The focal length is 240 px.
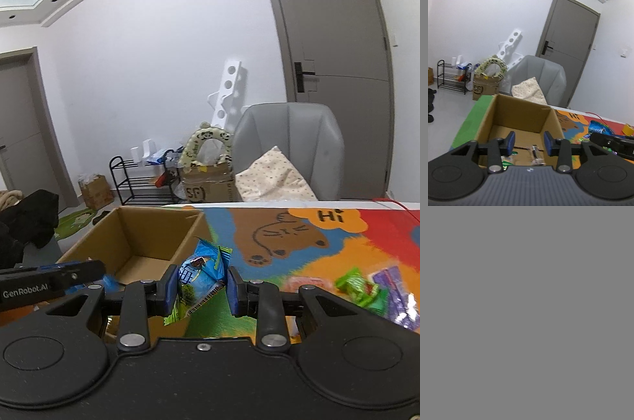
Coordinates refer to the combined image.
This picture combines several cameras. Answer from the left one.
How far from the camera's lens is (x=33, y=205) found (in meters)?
1.262

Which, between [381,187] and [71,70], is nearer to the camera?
[381,187]

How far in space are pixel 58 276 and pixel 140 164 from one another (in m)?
2.036

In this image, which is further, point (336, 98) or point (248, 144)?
point (336, 98)

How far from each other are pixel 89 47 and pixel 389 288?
271.2 cm

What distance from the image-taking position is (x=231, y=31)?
4.792 ft

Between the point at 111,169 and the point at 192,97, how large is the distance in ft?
3.411

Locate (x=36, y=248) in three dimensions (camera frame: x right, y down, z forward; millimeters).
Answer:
(-1143, 254, 1285)

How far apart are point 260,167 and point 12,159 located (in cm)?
242.1

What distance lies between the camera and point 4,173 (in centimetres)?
169.0

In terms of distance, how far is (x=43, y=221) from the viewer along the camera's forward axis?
1301 millimetres

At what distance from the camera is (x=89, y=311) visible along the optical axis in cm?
6.9

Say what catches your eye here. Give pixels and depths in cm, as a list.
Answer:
- blue bag (202,271): 13.5 cm

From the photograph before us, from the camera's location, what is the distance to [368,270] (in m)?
0.301

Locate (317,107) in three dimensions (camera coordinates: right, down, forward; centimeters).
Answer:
(45.3, -43.2, 87.9)

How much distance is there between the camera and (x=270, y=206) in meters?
0.515

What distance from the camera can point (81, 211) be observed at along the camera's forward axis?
2.488m

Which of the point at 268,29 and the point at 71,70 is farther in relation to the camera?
the point at 71,70
